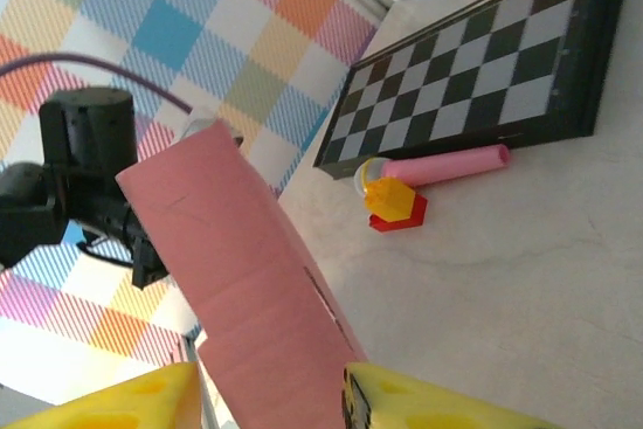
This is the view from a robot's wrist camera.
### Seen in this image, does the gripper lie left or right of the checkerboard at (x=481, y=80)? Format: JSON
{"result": "left"}

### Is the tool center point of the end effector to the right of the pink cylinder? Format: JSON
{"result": false}

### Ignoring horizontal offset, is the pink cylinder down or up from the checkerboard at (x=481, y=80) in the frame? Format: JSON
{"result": "down"}

